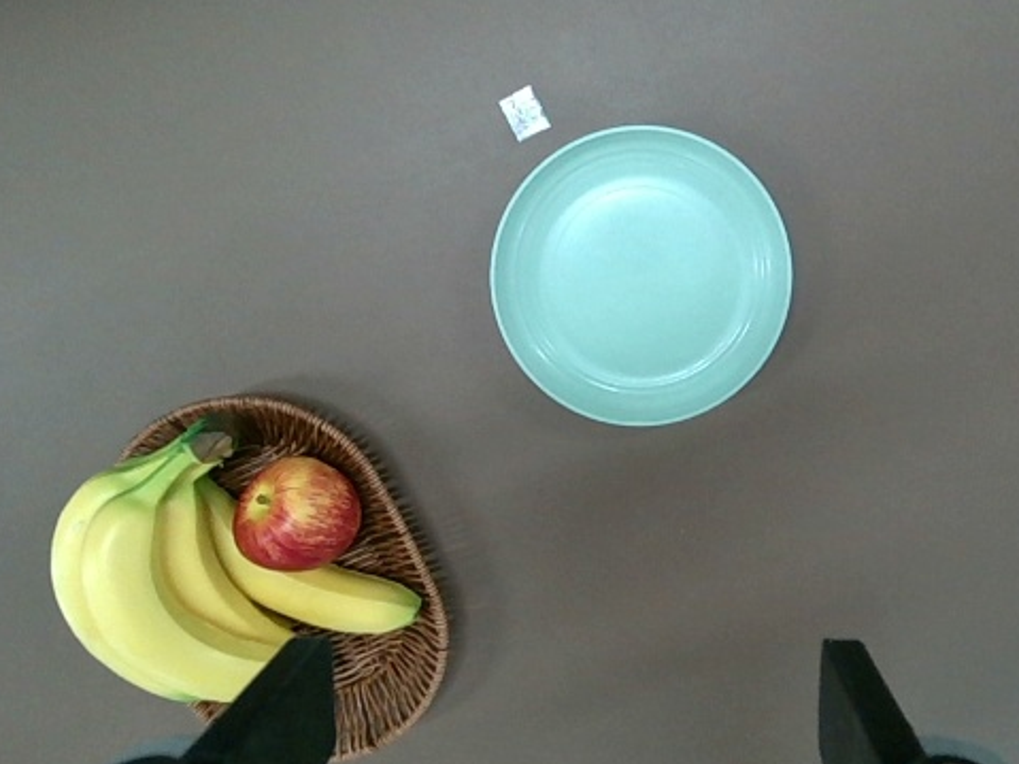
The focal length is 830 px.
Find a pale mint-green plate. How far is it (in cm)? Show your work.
Location: (641, 273)
Endpoints: (490, 276), (792, 276)
Size in the image = 792 - 490 = 302 px
Physical size ≈ 19.8 cm
Distance from the camera = focal length · physical size / size in the image = 830 · 19.8 / 302 = 54.4 cm
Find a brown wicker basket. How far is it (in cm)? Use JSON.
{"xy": [403, 645], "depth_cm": 60.0}
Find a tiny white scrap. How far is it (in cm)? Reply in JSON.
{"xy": [526, 111], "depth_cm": 54.5}
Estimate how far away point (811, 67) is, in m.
0.540
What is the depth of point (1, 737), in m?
0.624
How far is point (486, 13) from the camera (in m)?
0.534
